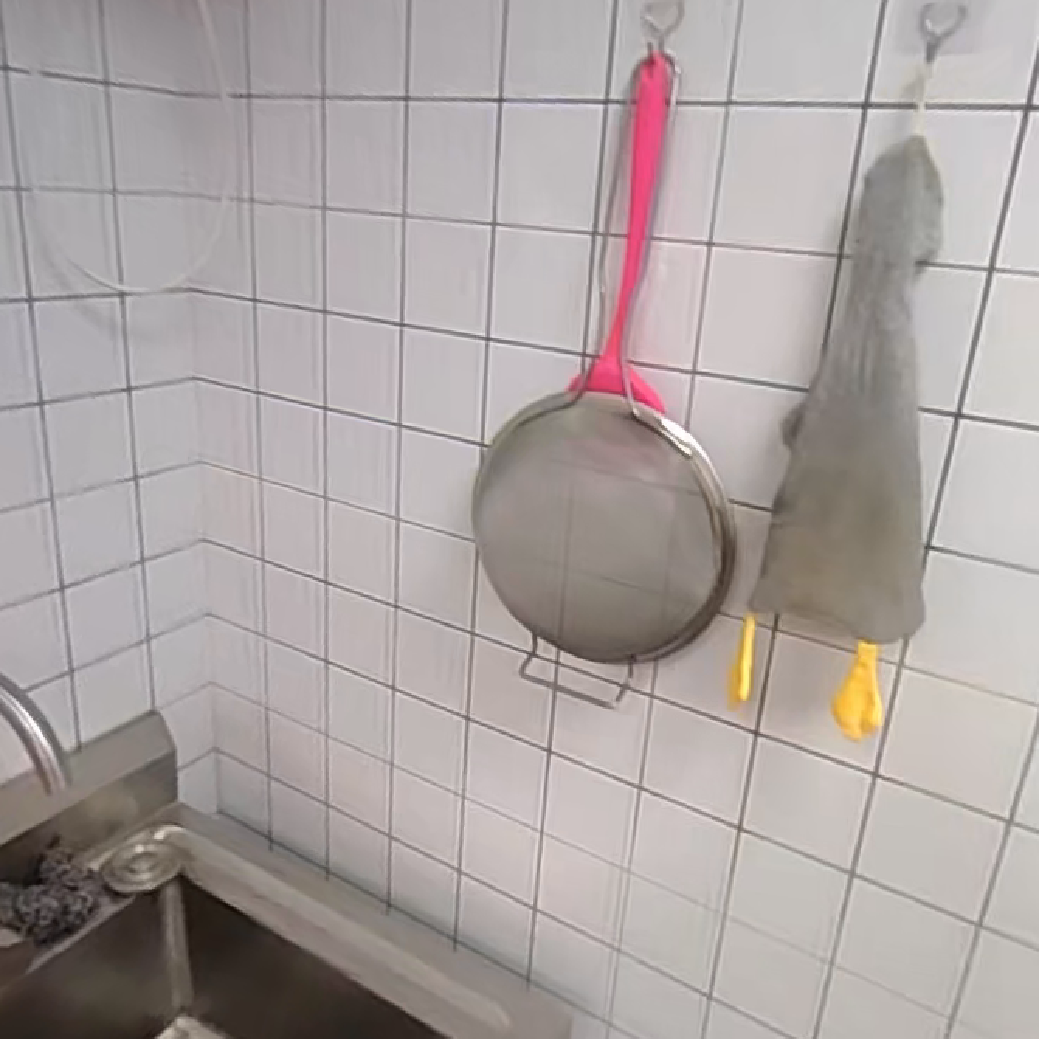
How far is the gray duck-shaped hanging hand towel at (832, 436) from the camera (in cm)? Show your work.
Opposite edges: (941, 177), (835, 717)
Real span ≈ 38.8 cm
Apparent span = sqrt((941 - 835)^2 + (717 - 177)^2) = 550 px
Focal length ≈ 920 px
Distance from the camera = focal length * real span / apparent span = 920 * 38.8 / 550 = 64.9 cm
